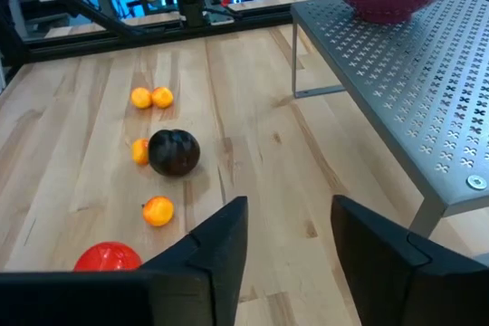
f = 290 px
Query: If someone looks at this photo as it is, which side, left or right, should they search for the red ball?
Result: left
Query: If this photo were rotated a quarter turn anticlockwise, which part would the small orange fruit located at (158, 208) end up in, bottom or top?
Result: bottom
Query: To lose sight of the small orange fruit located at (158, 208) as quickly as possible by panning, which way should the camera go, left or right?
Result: right
